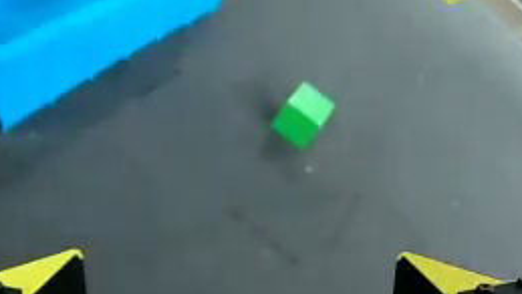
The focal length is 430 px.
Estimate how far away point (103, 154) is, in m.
0.25
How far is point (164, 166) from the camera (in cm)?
26.0
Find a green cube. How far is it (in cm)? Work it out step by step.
Location: (299, 121)
Opposite edges: (286, 140), (320, 92)
Span in the image = sqrt((320 - 286)**2 + (140 - 92)**2) = 59 px
Real span ~ 4.3 cm
Distance = focal length * real span / span in the image = 430 * 4.3 / 59 = 31.3 cm
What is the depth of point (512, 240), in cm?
33.5
